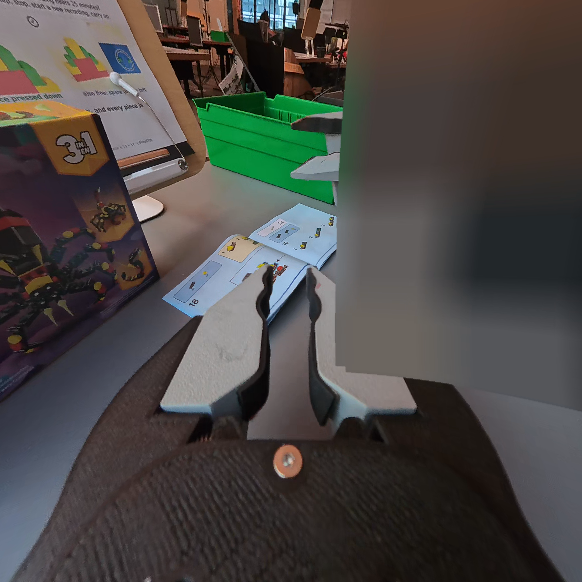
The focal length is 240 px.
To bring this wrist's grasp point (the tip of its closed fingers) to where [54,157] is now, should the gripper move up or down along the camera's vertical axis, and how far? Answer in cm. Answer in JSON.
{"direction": "up", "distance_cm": 6.1}

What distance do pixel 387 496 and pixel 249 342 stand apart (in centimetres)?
5.3

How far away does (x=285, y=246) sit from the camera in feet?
0.987

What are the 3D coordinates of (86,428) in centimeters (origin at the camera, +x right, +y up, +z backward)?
(-12.8, -8.6, -15.3)

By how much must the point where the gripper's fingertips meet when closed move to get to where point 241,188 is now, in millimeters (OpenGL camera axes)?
(-85, 160, -266)

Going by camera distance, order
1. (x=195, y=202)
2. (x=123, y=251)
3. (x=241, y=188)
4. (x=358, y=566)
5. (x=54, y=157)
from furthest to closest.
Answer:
(x=241, y=188), (x=195, y=202), (x=123, y=251), (x=54, y=157), (x=358, y=566)

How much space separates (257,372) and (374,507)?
4.1 centimetres

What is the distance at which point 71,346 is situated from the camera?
18.8 centimetres

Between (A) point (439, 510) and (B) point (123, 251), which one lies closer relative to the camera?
(A) point (439, 510)

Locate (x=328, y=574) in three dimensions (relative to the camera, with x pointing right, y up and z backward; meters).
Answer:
(0.006, -0.043, -0.037)

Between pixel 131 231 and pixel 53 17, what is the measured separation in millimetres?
193

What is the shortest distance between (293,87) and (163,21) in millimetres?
6277

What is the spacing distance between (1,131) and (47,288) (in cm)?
8.7

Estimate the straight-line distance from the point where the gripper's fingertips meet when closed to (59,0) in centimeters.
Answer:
30.9

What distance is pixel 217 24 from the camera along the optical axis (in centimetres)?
469.8

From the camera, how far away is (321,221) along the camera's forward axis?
0.360m

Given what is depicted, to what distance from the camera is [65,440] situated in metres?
0.148

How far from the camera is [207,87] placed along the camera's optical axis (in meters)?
4.564

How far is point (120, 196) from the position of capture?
0.181 metres

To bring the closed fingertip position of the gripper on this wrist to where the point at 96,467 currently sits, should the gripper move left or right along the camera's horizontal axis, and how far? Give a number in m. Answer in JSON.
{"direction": "left", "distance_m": 0.041}

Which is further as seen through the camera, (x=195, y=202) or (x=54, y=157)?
(x=195, y=202)

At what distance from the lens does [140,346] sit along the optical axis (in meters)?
0.195

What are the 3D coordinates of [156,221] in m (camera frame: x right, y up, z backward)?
(-0.178, 0.092, -0.323)

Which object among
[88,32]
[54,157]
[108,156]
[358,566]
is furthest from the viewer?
[88,32]

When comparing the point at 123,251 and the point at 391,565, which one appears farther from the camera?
the point at 123,251

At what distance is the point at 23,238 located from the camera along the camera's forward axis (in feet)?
0.455

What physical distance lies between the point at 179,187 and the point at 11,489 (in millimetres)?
386
